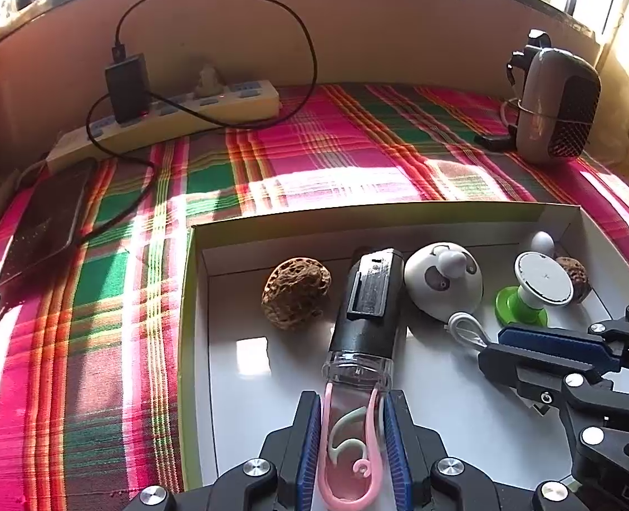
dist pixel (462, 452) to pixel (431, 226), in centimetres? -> 11.7
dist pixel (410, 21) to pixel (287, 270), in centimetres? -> 45.6
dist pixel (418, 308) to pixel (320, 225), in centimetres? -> 6.3
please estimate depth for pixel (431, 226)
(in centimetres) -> 17.9
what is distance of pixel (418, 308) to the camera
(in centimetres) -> 16.2
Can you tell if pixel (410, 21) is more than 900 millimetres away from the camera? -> no
